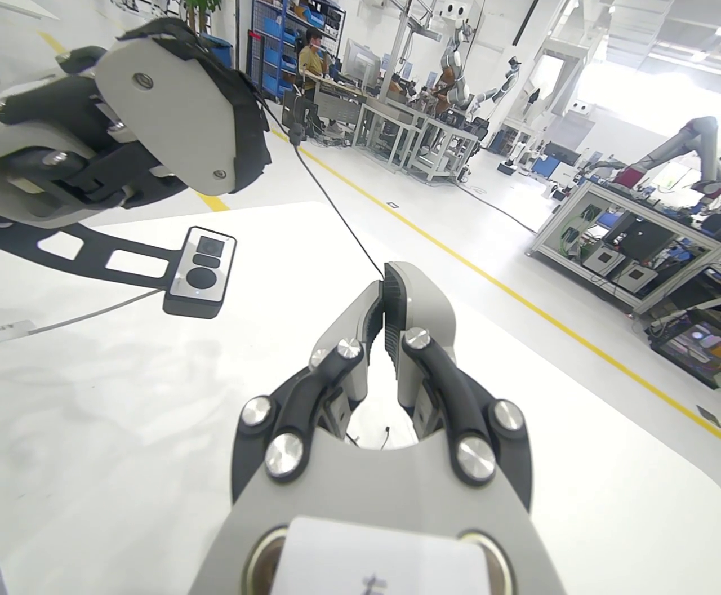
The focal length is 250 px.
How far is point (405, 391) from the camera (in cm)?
9.1
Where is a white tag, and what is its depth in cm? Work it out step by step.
Location: (326, 556)
Endpoints: (281, 555), (484, 555)
Apparent span = 484 - 281 = 203 px
True span: about 3.5 cm
Distance from the camera = focal length * true span / apparent span = 250 * 3.5 / 203 = 4.3 cm
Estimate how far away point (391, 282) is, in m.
0.11
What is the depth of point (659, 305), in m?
2.48
